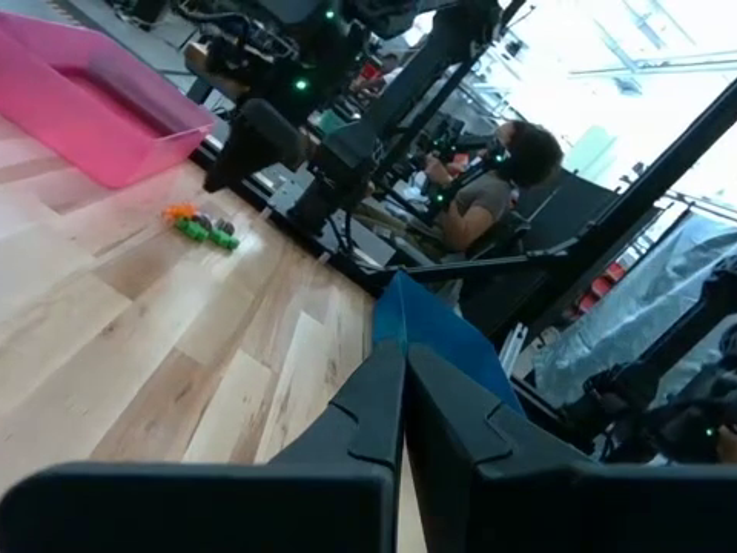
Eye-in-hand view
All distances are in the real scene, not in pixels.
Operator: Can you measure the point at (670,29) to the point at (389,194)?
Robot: They're about 384.3 cm apart.
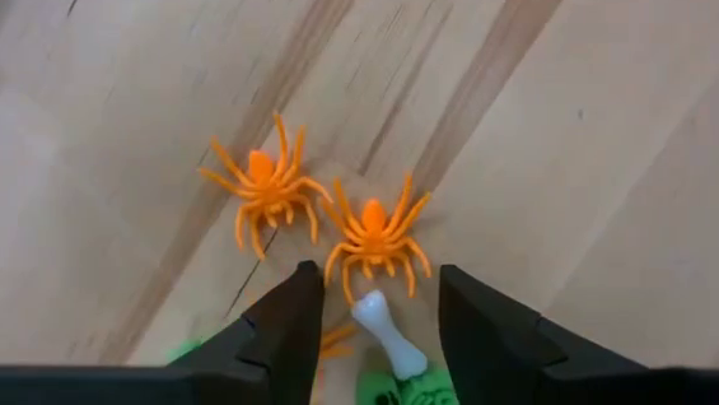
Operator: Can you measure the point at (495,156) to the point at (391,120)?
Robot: They're about 2.6 cm apart.
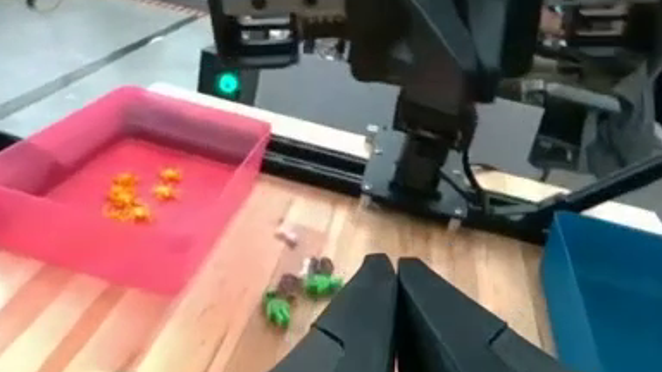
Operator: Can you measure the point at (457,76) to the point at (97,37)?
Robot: They're about 384.5 cm apart.
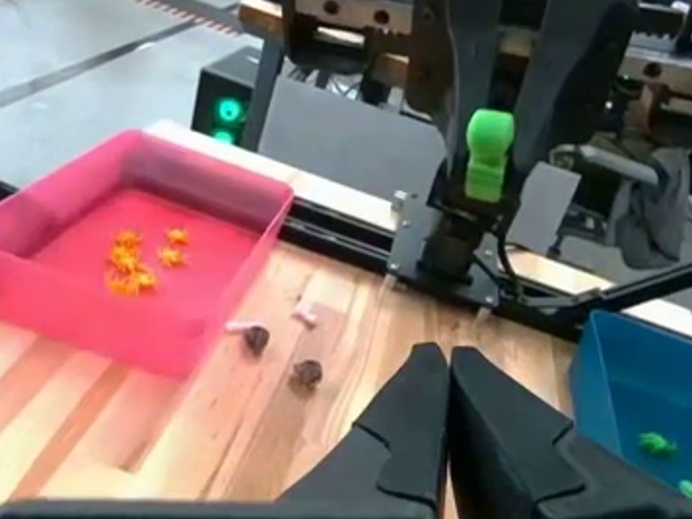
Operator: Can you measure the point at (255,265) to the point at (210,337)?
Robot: They're about 9.5 cm apart.
